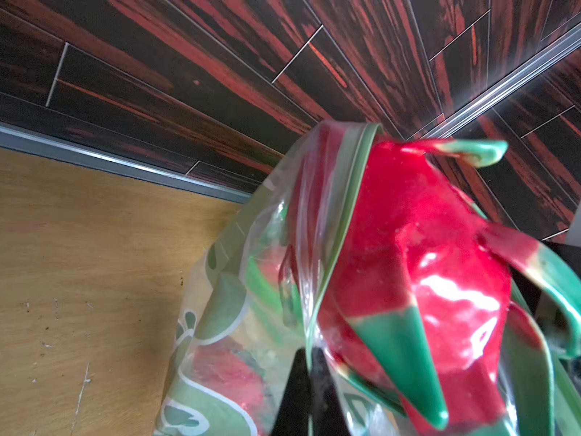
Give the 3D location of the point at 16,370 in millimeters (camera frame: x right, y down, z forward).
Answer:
(-271, 141, 257)

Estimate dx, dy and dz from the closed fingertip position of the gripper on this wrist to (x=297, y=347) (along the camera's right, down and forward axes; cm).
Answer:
(-0.2, 1.7, 4.3)

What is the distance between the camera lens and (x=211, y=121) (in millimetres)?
438

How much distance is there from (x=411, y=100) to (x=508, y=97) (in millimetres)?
300

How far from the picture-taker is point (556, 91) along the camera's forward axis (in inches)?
22.06

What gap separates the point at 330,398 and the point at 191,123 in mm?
450

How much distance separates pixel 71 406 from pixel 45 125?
33.6 cm

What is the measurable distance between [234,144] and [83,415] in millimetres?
425

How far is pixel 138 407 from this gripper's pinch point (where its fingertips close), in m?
0.33

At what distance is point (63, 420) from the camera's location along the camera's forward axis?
261 millimetres

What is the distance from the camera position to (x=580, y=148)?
0.52 m

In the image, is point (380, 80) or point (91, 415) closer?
point (91, 415)

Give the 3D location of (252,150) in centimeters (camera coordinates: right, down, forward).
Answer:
(-8.0, -13.7, 54.1)

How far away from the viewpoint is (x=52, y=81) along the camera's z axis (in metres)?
0.32

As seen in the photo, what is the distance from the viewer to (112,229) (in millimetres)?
386

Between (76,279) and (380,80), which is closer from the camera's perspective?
(76,279)

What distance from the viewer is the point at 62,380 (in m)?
0.27

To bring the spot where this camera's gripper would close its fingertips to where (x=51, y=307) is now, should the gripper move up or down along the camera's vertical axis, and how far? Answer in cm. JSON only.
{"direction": "down", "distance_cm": 4.5}

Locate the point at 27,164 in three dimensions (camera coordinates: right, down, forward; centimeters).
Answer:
(-35.3, -6.8, 35.2)

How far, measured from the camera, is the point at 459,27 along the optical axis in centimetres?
43.4

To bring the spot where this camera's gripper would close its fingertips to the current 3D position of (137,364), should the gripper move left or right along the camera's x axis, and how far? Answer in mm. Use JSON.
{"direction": "left", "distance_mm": 202}

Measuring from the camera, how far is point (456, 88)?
1.930ft

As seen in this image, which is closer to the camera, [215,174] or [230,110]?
[230,110]

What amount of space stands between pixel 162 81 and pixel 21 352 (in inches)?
13.14

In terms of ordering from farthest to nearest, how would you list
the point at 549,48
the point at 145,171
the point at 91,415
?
the point at 549,48
the point at 145,171
the point at 91,415

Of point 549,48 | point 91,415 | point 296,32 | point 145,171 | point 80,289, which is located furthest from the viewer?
point 549,48

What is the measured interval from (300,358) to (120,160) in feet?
1.61
